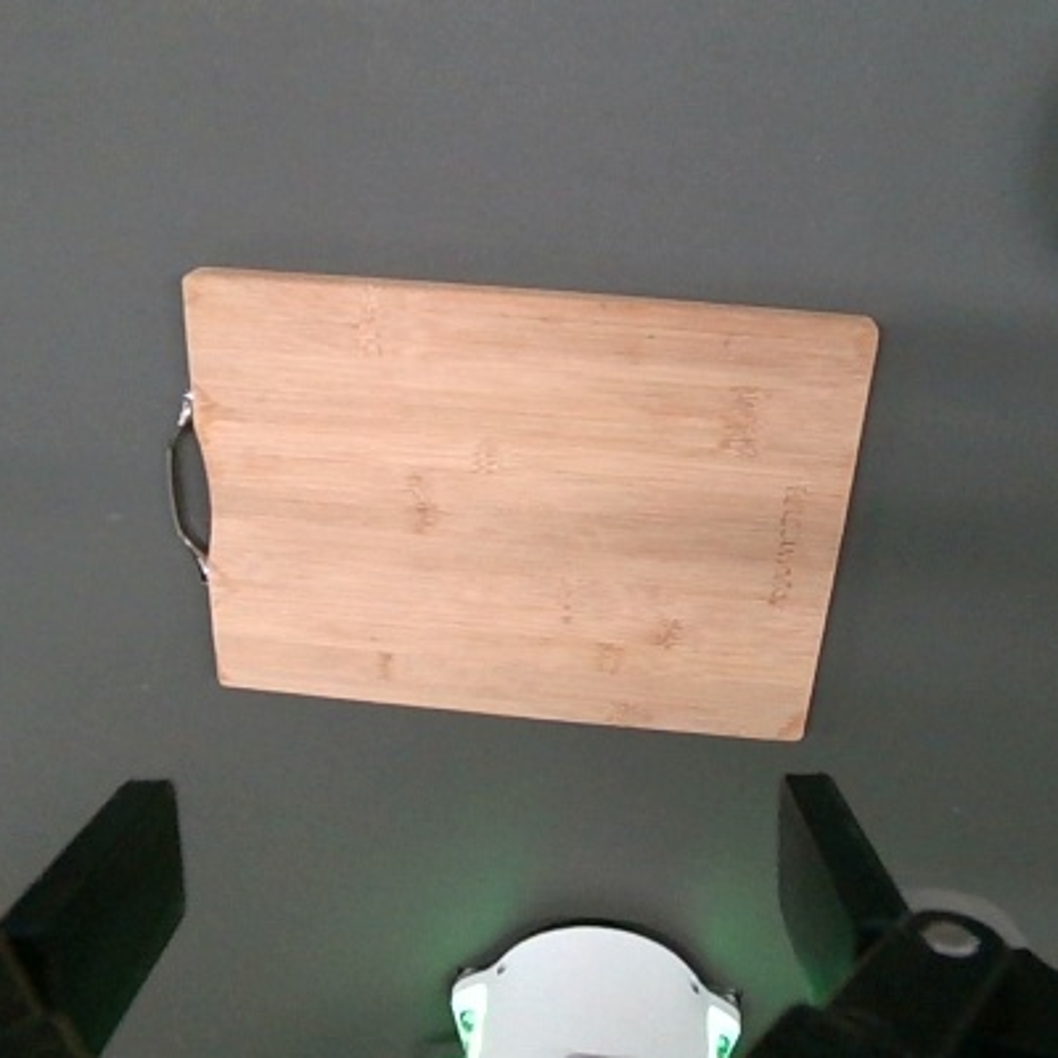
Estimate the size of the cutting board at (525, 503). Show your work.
Physical span ~ 32.6 cm
Edges: (207, 477), (842, 530)
Apparent span = sqrt((842 - 207)**2 + (530 - 477)**2) = 637 px
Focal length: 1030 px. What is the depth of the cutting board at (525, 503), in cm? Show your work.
Distance = focal length * physical span / apparent span = 1030 * 32.6 / 637 = 52.7 cm
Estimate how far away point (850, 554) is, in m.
0.531
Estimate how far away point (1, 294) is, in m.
0.512
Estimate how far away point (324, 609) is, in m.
0.557
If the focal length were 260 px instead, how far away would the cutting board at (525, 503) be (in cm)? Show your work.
Distance = focal length * physical span / apparent span = 260 * 32.6 / 637 = 13.3 cm
